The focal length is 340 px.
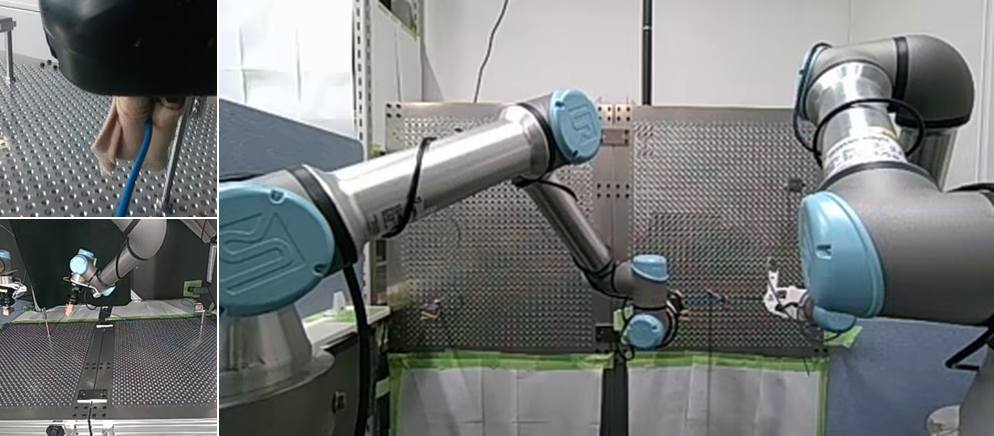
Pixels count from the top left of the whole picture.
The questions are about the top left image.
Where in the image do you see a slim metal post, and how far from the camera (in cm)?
(175,150), 31.3 cm

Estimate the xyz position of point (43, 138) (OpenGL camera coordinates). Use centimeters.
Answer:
(-8.5, -4.0, -44.5)

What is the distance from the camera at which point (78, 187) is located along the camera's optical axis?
14.03 inches

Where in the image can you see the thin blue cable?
[124, 200]

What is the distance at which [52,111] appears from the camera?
0.530 metres

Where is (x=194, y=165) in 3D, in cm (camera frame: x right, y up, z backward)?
(10.9, -7.3, -42.1)

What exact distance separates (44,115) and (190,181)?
0.794 feet

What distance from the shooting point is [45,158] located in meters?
0.402

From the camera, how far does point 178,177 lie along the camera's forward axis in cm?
39.3

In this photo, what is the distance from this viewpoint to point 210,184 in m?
0.387

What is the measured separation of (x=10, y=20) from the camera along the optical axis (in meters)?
0.580

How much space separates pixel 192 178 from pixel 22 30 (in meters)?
1.038

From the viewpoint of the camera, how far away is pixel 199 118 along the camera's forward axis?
56.4 cm

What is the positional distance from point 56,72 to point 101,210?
0.433m

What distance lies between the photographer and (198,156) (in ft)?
1.460

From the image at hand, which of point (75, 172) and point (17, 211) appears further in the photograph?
point (75, 172)

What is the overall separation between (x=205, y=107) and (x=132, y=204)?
12.81 inches

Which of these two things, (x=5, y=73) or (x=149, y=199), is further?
(x=5, y=73)
